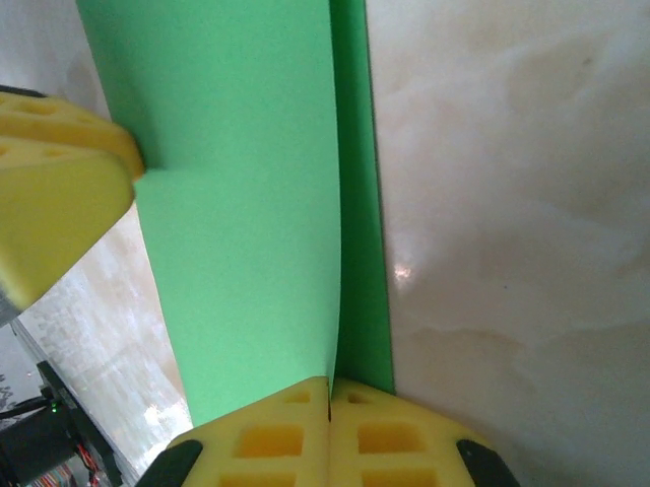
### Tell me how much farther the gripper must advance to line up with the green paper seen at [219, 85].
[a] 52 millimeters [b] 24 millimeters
[b]

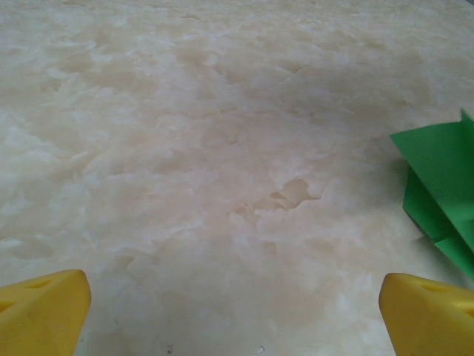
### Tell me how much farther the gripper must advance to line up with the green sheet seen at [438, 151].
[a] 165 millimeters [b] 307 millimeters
[a]

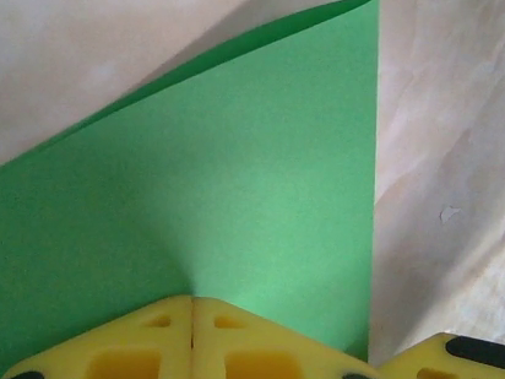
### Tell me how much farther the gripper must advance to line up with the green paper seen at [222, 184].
5 millimeters

